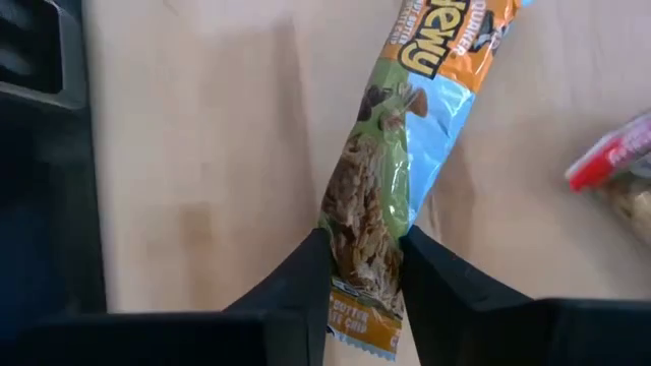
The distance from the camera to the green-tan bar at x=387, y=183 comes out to nine centimetres.
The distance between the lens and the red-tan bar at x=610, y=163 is ten centimetres.
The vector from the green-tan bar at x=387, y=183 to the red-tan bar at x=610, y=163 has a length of seven centimetres.
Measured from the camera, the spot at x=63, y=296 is fifteen centimetres away.
